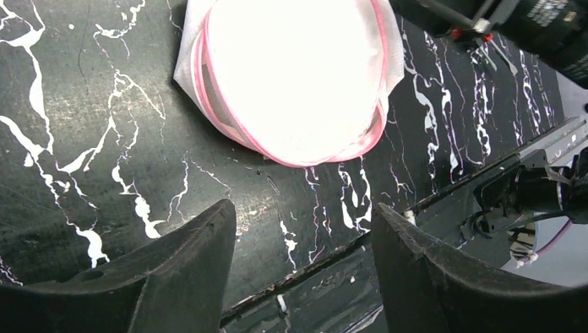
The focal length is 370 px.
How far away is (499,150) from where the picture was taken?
1.598 feet

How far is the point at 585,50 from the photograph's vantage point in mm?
255

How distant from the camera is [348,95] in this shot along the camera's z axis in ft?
0.933

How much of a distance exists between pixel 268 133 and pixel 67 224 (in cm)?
13.1

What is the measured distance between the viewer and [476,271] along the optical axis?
7.5 cm

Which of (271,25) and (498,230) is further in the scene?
(498,230)

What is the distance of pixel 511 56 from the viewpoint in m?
0.522

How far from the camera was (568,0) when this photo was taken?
24.2cm

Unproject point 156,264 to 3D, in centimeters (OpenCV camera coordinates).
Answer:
(-3.0, 2.2, 8.2)

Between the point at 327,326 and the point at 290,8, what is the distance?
25.9cm

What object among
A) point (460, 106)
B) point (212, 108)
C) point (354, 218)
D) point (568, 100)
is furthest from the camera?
point (568, 100)

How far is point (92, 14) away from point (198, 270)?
0.205 metres

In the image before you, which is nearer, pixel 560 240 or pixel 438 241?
pixel 438 241

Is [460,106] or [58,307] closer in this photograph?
[58,307]

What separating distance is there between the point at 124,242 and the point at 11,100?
3.97 inches

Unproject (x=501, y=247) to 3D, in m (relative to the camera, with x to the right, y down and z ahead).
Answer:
(0.277, 0.108, 0.475)

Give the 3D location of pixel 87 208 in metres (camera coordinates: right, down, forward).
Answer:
(-0.123, 0.025, 0.222)

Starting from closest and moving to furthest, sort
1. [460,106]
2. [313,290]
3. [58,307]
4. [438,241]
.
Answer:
[58,307] → [438,241] → [313,290] → [460,106]

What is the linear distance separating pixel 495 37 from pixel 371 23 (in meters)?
0.308

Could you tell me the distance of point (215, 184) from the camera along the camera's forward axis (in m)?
0.265

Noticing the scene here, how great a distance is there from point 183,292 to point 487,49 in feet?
1.728

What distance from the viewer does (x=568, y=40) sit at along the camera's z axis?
255 mm

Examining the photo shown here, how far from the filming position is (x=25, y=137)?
0.207 m
